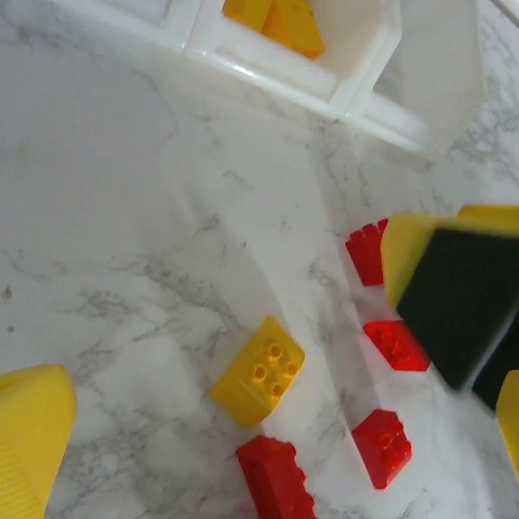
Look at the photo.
With scissors working up from the picture's bottom, which of the yellow brick at (291,26) or the square yellow lego at (253,386) do they reach first?
[a] the square yellow lego [b] the yellow brick
a
If a gradient fades the image to black at its top edge, which of the yellow brick at (291,26) or the square yellow lego at (253,386) would be dimmed more?
[a] the yellow brick [b] the square yellow lego
a
